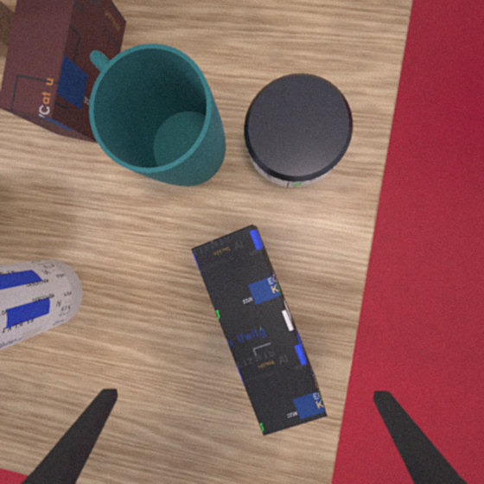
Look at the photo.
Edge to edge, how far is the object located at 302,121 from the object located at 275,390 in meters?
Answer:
~0.041 meters
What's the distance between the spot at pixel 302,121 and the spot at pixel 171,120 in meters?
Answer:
~0.122 meters
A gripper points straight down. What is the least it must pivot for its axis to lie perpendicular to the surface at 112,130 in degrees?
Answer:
~89 degrees
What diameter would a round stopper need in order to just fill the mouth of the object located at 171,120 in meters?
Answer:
~0.075 meters
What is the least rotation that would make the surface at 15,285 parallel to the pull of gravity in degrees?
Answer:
~0 degrees
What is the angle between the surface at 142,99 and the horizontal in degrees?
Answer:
~87 degrees
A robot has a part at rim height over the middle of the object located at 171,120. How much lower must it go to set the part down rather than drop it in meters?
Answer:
~0.083 meters
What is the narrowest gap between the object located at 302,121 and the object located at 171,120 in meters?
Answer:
~0.016 meters
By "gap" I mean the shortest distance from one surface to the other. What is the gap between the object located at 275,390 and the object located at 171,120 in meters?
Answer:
~0.051 meters
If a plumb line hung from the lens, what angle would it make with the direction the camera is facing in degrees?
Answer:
~6 degrees
